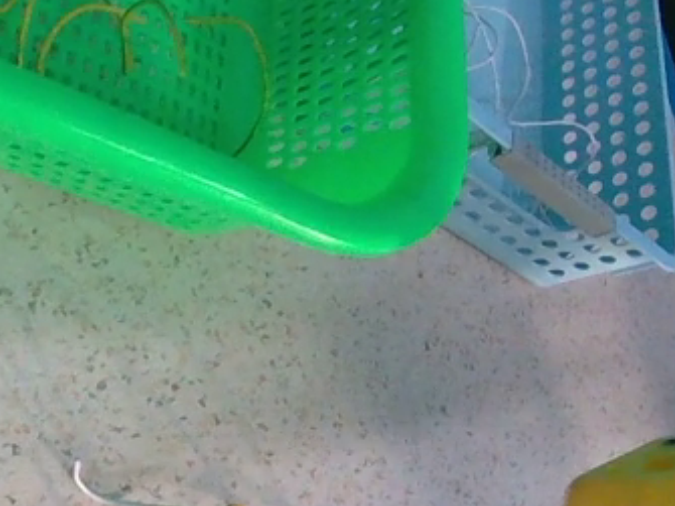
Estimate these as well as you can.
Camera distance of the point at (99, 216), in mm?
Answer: 285 millimetres
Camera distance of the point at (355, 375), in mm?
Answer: 348 millimetres
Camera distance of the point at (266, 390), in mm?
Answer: 313 millimetres
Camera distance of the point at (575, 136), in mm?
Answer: 501 millimetres
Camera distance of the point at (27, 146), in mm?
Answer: 227 millimetres
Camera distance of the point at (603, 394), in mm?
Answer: 484 millimetres
